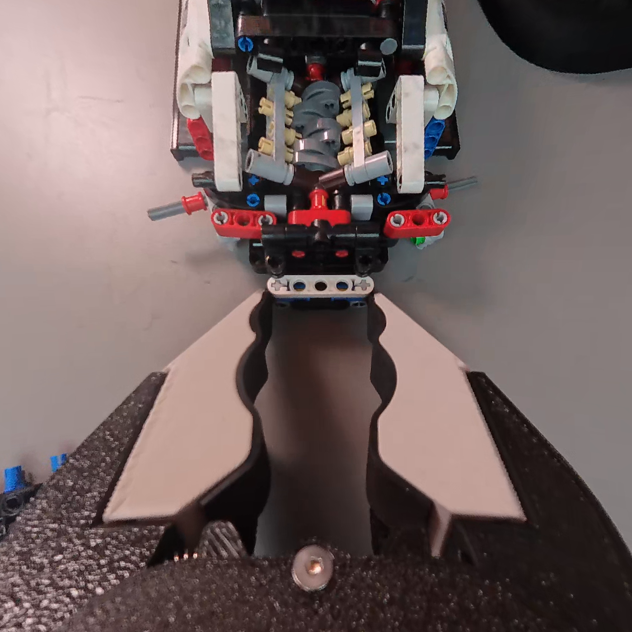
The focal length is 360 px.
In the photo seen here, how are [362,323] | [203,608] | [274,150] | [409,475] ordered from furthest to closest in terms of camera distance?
[362,323] > [274,150] > [409,475] > [203,608]

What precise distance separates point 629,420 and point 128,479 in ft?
0.595

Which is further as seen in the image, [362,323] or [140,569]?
[362,323]

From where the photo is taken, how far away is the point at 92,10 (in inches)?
7.49

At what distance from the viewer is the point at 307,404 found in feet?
0.474

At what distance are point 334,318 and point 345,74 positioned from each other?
0.090 meters

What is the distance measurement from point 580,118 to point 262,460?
21.7cm

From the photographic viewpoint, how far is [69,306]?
15.3 cm

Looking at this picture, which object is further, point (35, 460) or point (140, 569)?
point (35, 460)

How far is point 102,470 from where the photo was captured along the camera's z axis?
0.226 ft

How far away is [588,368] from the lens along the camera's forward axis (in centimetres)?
14.9

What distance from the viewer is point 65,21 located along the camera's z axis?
188 mm

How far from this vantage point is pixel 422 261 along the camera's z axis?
161 mm

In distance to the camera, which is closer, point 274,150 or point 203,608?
point 203,608

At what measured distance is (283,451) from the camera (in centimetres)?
14.0

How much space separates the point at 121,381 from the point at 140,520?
9.8 centimetres

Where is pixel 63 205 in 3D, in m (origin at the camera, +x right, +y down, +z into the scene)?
(-0.110, -0.047, 0.164)

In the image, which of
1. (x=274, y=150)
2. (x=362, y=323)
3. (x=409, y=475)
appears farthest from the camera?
(x=362, y=323)

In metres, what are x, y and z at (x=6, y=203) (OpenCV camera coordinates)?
(-0.133, -0.048, 0.164)

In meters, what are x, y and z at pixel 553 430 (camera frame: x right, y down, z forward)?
(0.096, 0.047, 0.143)

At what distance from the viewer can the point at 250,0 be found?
0.425ft

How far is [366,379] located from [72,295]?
0.415 ft

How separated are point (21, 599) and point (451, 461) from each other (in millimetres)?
72
